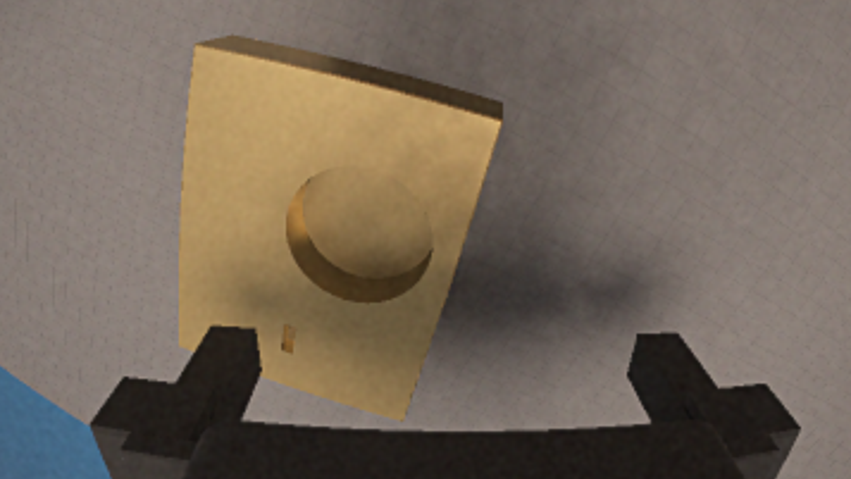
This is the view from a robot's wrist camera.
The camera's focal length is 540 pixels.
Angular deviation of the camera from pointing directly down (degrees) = 27
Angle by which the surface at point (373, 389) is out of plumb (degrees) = 90
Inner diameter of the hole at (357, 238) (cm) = 4
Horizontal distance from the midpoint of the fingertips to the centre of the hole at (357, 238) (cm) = 4
